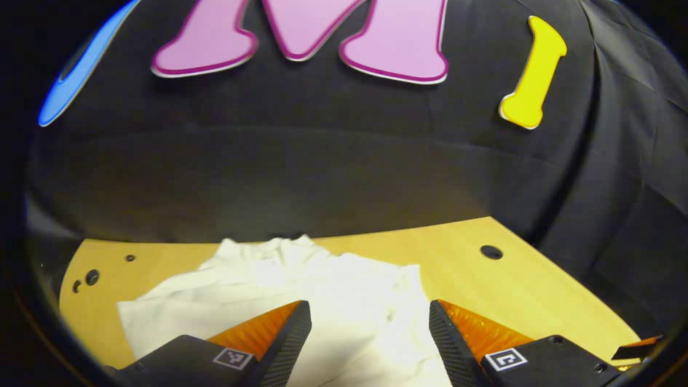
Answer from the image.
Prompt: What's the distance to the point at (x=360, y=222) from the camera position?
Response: 39.9 centimeters

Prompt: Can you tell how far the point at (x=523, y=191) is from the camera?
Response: 46.6 centimeters

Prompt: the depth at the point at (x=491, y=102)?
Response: 28.5 centimeters

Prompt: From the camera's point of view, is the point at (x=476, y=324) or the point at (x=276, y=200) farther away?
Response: The point at (x=276, y=200)

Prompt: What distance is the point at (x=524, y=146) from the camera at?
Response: 36.6 centimeters

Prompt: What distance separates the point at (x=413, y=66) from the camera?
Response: 23.2 centimeters

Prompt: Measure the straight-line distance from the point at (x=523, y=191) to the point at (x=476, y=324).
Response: 54.8 centimeters

